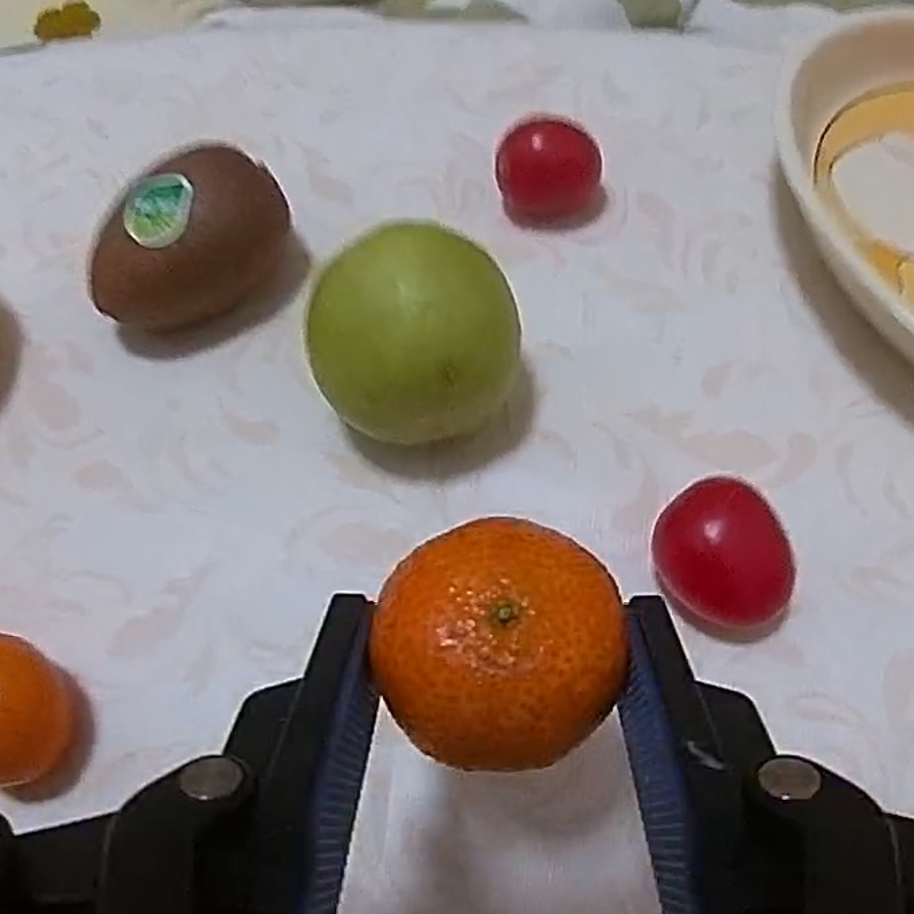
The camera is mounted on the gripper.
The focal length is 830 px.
Say which is more distant from the camera: the brown kiwi at <209, 210> or the green fruit at <410, 331>.
the brown kiwi

How wide does the hand have to open to take the green fruit at <410, 331> (millimeters)?
49 mm

